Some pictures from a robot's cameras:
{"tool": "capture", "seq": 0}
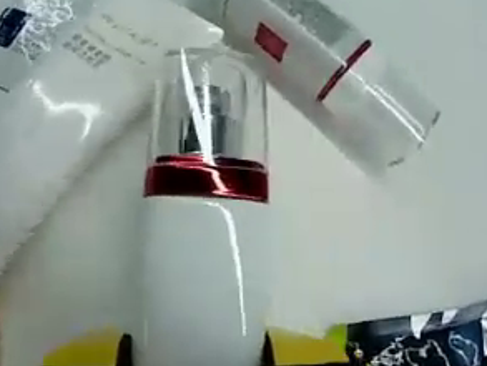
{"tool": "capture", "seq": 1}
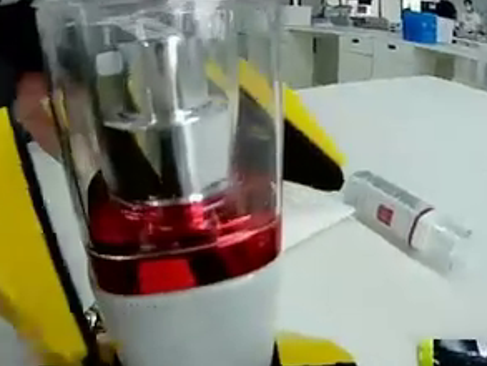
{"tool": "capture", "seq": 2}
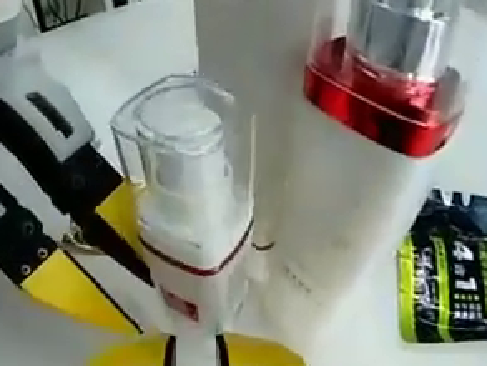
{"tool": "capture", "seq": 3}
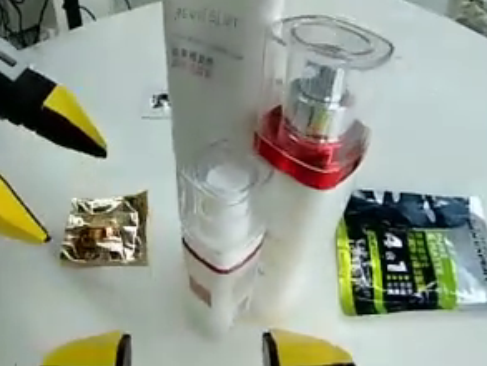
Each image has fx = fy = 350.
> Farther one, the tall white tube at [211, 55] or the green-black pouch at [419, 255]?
The green-black pouch lies farther out.
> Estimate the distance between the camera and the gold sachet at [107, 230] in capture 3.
I'd estimate 23.8 centimetres.
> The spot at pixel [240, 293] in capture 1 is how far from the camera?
6.6 centimetres, roughly.
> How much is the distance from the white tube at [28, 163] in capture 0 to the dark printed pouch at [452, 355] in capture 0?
The distance is about 19.5 centimetres.
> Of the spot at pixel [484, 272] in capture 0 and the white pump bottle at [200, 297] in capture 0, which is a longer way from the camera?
The spot at pixel [484, 272] in capture 0 is further.
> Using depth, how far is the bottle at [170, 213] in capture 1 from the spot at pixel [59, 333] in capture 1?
Approximately 3.3 centimetres.
